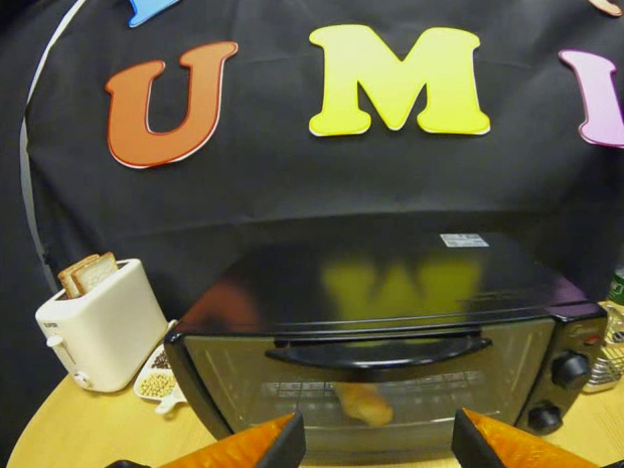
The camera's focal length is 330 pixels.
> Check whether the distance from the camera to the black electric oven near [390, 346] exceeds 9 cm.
yes
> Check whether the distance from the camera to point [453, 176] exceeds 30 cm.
yes
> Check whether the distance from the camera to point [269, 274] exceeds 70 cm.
no
